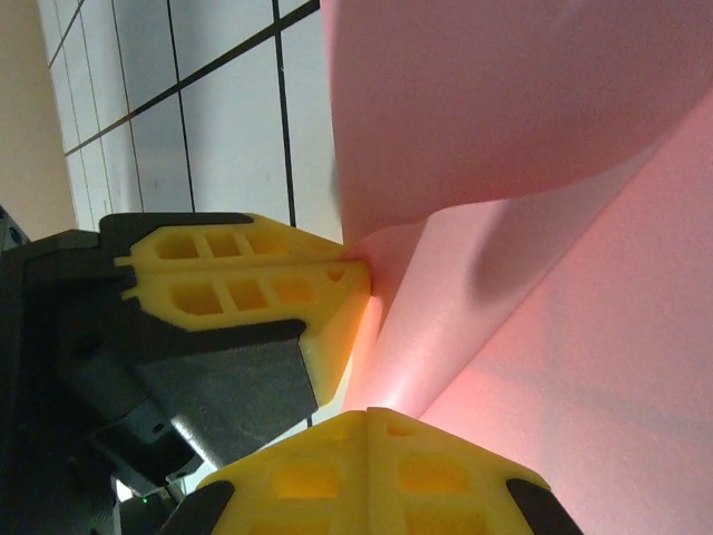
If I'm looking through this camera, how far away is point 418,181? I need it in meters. 0.115 m
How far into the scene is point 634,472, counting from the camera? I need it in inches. 3.4 in
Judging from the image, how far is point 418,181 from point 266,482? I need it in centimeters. 8.0 cm
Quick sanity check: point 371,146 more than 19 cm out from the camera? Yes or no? no
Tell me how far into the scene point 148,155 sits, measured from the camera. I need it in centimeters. 28.4 cm
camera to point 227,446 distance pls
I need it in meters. 0.111 m
